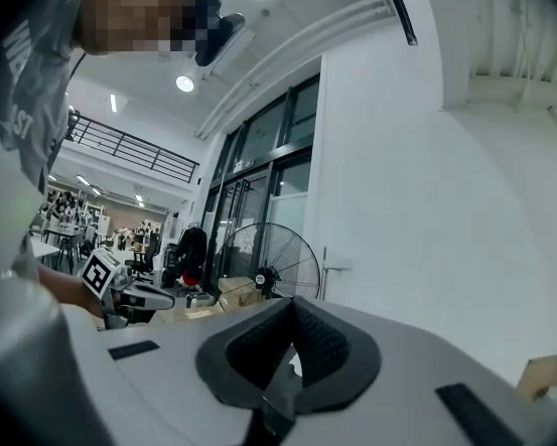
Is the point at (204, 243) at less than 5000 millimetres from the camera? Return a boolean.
True
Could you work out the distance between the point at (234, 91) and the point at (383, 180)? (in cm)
425.0
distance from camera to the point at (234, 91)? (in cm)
312.4
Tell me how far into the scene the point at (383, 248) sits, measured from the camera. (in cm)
79.6
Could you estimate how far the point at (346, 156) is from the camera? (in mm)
1104
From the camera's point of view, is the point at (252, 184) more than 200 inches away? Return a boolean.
False
